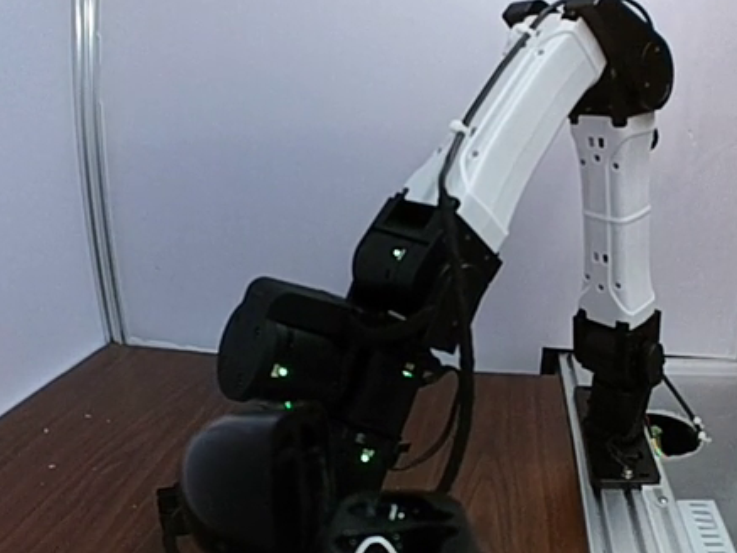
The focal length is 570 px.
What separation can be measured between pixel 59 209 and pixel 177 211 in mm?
194

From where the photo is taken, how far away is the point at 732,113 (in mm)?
625

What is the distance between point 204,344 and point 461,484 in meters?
0.551

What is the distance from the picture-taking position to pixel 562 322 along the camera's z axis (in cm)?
76.3

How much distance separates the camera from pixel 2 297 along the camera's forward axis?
682 millimetres

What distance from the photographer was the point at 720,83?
61.9 cm

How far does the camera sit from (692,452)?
1.677 ft

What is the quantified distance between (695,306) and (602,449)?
316 mm

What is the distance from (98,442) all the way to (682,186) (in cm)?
79.3

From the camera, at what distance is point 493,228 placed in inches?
13.47

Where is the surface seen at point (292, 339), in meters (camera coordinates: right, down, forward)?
(-0.040, 0.033, 0.294)

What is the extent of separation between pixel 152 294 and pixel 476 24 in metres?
0.652

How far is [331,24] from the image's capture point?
2.388 feet

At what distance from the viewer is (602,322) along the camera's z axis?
0.493 m

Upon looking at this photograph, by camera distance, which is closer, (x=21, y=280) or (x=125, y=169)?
(x=21, y=280)

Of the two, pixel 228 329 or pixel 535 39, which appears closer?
pixel 228 329

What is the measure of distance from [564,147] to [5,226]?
2.529 ft

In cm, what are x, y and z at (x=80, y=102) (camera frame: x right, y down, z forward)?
(-47.3, -28.8, 82.2)

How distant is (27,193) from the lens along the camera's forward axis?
0.728 m

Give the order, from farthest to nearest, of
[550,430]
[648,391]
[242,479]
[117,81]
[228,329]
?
[117,81] → [550,430] → [648,391] → [228,329] → [242,479]

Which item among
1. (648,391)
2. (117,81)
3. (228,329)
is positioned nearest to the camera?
(228,329)

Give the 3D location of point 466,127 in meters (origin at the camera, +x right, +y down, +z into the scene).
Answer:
(0.064, -0.098, 0.361)
